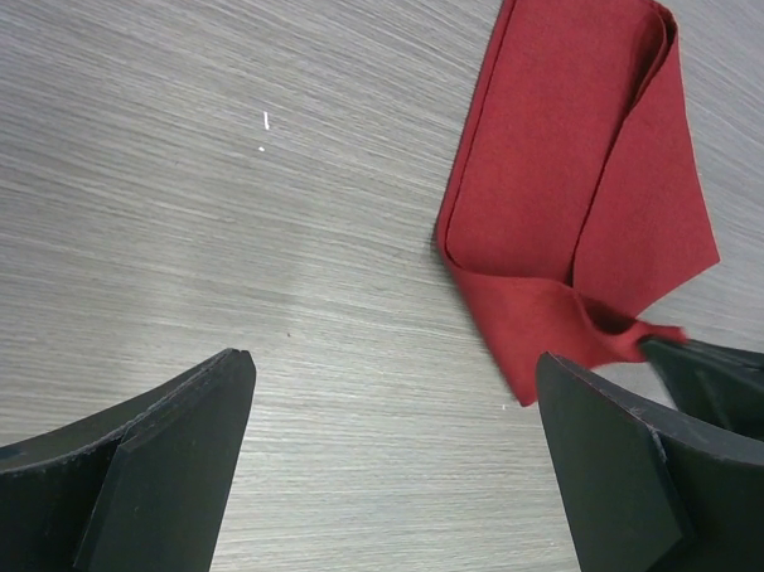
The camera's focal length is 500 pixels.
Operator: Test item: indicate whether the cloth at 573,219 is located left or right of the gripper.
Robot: right
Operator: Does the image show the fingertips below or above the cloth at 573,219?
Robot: below
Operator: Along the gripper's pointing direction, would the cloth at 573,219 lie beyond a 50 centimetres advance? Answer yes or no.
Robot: no
